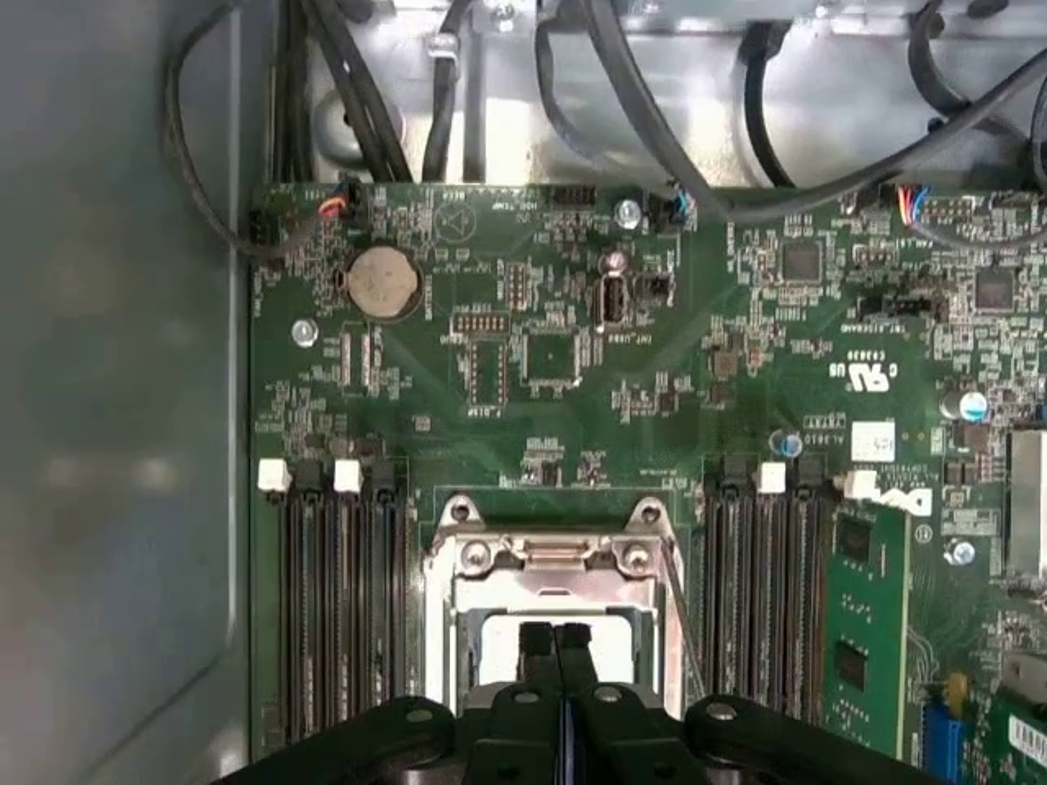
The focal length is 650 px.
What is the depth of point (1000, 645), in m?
0.192
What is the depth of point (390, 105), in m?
0.207
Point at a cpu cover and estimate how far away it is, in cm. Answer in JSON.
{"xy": [548, 565], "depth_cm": 18.5}
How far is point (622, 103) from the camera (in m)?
0.138
